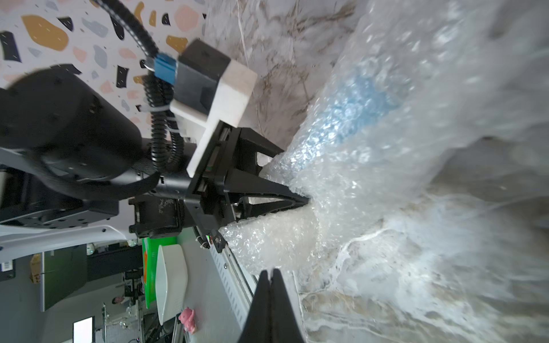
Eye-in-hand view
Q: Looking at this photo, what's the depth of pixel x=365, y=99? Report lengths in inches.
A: roughly 4.2in
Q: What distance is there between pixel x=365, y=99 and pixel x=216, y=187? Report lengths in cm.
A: roughly 12.2cm
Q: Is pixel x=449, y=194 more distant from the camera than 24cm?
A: no
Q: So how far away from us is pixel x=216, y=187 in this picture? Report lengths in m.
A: roughly 0.159m
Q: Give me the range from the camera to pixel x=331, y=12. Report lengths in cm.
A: roughly 19.7cm
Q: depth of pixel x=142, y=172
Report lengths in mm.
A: roughly 172mm
